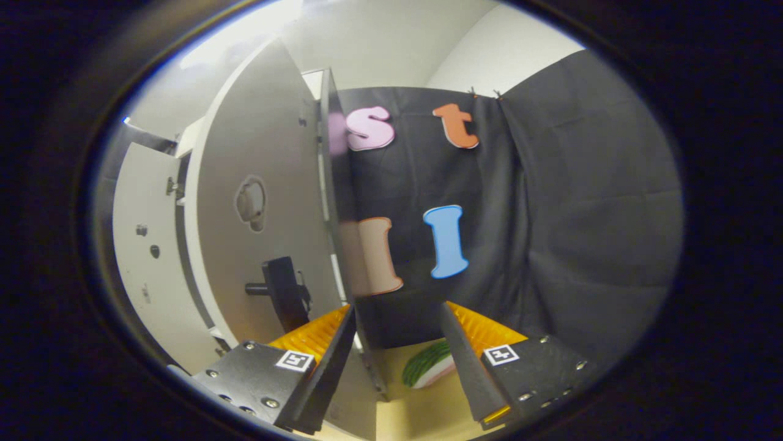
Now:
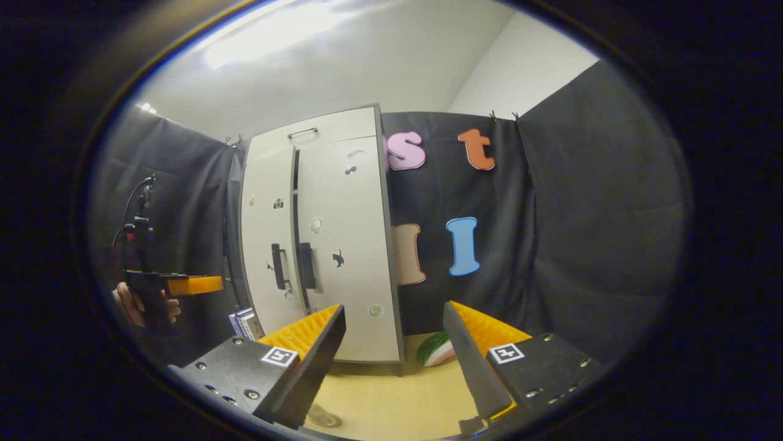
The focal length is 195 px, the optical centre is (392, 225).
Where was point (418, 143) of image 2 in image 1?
[385, 119]
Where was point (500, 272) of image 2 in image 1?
[492, 269]
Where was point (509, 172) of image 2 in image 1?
[495, 152]
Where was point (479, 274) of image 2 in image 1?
[467, 273]
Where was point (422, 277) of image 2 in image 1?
[398, 283]
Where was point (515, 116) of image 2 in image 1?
[497, 94]
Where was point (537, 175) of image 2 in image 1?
[527, 155]
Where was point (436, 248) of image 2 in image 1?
[413, 246]
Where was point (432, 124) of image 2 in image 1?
[401, 98]
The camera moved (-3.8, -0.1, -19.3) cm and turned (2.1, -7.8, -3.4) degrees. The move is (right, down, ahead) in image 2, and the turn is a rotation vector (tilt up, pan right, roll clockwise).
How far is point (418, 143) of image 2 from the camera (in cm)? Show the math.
Same point in image 1: (385, 119)
Lens distortion: too large to triangulate
Depth by eye ≈ 91.4 cm
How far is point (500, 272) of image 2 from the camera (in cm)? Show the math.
Same point in image 1: (492, 269)
Lens distortion: too large to triangulate
Depth by eye ≈ 87.6 cm
